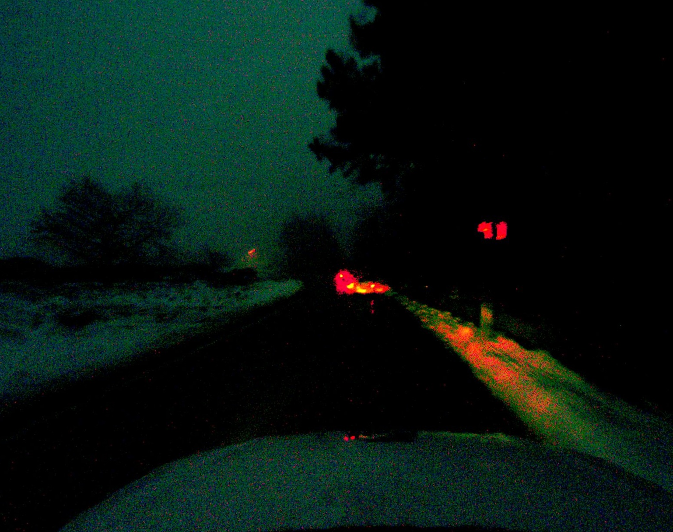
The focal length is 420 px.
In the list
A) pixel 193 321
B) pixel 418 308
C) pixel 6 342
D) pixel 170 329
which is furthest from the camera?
pixel 418 308

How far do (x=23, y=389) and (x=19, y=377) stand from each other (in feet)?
2.36

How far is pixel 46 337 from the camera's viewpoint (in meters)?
9.49

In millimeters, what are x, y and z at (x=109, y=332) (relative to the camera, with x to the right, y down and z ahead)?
(-5115, 1525, 10486)

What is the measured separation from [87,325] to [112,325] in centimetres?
51

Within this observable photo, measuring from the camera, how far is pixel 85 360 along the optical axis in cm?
762

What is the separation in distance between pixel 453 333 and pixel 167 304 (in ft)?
44.6

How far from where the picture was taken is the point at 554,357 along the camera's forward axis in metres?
6.28

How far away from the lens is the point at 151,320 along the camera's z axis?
40.5ft

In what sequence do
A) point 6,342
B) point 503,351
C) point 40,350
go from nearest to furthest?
1. point 503,351
2. point 40,350
3. point 6,342

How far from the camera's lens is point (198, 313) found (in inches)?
612

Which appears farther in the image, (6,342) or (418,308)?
(418,308)

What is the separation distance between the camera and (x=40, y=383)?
6078 mm

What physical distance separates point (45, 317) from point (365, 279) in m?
14.5

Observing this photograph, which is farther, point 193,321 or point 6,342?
point 193,321

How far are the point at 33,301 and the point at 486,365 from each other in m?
21.5

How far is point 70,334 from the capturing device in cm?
993

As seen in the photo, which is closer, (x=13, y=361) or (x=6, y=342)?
(x=13, y=361)

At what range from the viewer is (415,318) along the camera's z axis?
1333 cm

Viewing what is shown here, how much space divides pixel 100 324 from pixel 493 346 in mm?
9344

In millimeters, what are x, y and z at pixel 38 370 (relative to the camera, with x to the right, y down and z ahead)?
(-4332, 1532, 6829)

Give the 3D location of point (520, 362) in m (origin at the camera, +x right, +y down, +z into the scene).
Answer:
(2.96, 1.49, 6.37)

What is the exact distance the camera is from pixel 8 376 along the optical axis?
6.47 meters
